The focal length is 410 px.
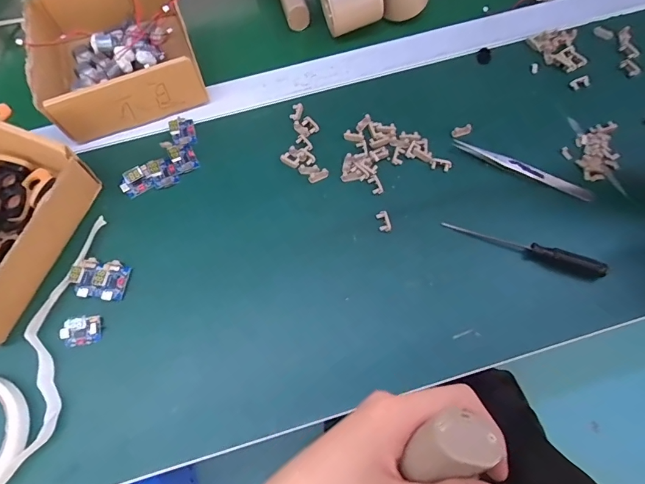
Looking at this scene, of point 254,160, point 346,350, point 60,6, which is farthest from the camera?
point 60,6

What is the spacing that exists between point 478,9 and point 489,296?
32.9 centimetres

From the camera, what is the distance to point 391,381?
1.111 ft

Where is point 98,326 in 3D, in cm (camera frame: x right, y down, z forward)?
(-18.5, 7.0, 33.5)

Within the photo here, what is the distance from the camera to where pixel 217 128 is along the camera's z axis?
40.7 cm

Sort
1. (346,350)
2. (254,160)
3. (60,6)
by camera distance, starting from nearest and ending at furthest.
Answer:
(346,350), (254,160), (60,6)

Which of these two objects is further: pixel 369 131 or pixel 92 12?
pixel 92 12

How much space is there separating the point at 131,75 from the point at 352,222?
0.786ft

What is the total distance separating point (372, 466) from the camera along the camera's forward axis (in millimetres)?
204

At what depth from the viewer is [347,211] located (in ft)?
1.205

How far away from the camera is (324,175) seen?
37.9 cm

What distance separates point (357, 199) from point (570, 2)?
355mm

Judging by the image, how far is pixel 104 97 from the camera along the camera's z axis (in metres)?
0.371

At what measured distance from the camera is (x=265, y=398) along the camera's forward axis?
1.151 ft

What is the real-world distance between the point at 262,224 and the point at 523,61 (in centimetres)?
31.9

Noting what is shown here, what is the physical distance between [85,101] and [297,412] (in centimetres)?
33.4

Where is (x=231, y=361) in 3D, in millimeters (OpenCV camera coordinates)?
(-80, 105, 357)

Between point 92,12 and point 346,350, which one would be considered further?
point 92,12

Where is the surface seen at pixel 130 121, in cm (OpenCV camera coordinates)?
(-18.6, -11.6, 39.3)

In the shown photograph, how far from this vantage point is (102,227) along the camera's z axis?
0.370 m

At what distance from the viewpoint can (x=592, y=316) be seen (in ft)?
1.067

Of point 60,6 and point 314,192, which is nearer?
point 314,192

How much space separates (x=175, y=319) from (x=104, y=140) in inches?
7.72
